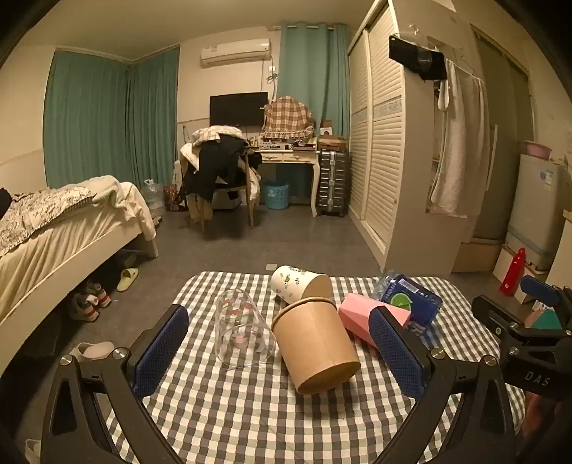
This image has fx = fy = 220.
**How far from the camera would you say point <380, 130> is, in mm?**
1393

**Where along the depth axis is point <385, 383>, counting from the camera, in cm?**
20.6

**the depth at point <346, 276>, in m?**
1.292

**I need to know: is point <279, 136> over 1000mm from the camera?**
Yes.

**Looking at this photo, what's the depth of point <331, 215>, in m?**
2.341

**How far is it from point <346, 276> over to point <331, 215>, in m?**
1.181

